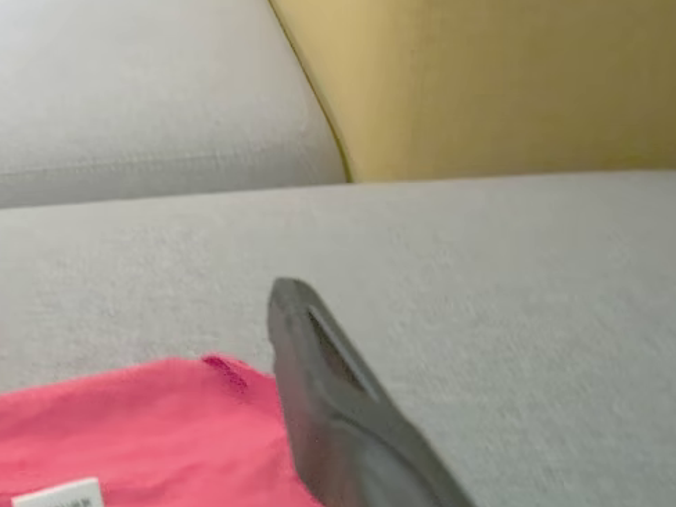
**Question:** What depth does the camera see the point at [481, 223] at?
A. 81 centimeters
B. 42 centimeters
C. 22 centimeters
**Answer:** B

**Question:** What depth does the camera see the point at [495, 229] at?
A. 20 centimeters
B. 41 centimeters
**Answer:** B

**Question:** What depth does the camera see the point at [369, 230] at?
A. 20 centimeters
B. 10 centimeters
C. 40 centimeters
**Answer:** C

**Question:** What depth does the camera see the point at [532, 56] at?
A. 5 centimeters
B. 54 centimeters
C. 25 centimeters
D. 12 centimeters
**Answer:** B

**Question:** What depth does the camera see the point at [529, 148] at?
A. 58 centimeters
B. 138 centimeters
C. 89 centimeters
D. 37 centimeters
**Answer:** A

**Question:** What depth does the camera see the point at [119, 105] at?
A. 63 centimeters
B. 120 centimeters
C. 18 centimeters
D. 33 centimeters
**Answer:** A

